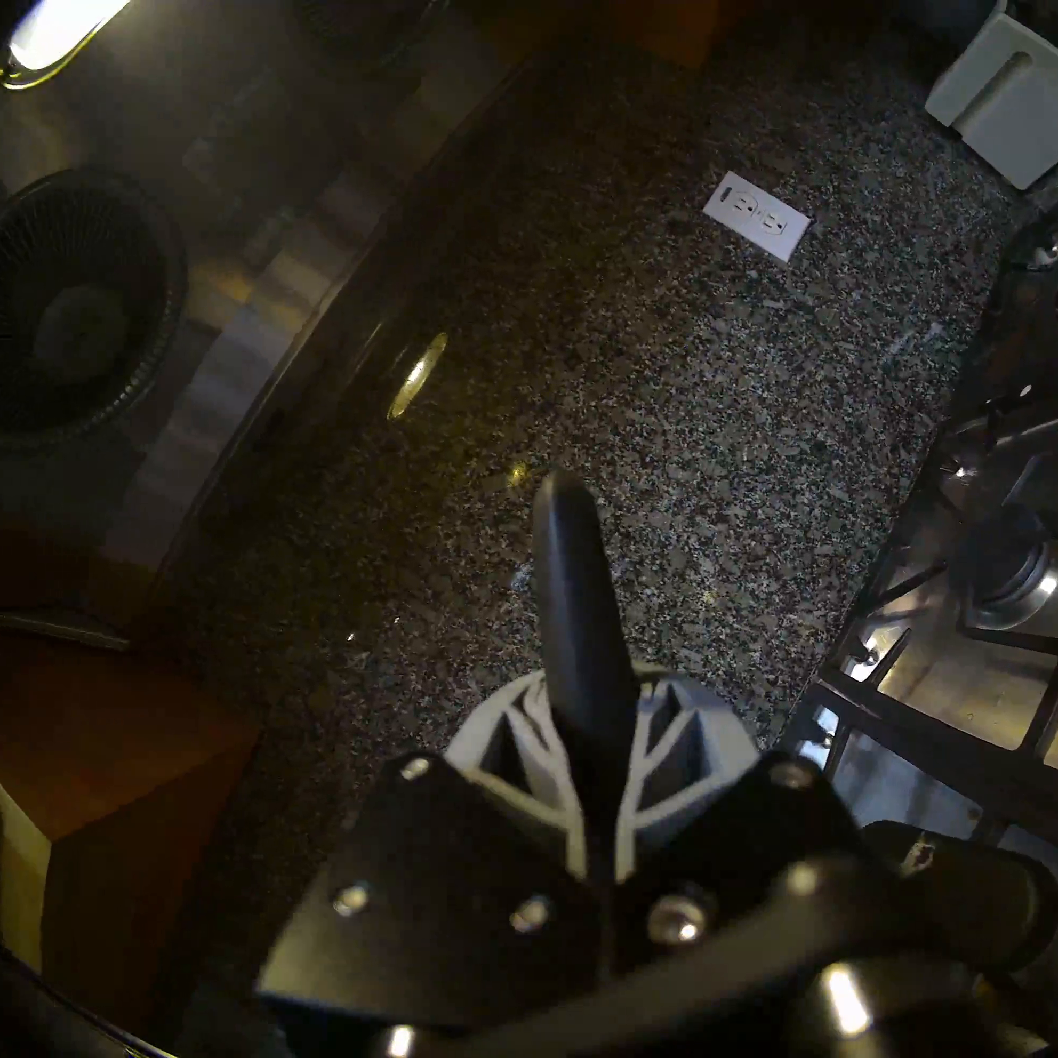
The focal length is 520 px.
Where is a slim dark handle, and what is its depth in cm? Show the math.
Pixel: (592, 684)
Edges: (543, 663), (625, 643)
Size in the image = √((625 − 543)² + (663 − 643)²) = 84 px
True size ≈ 1.7 cm
Depth = focal length × true size / size in the image = 520 × 1.7 / 84 = 10.5 cm
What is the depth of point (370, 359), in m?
0.52
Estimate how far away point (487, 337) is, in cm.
53.2
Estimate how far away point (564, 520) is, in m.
0.11
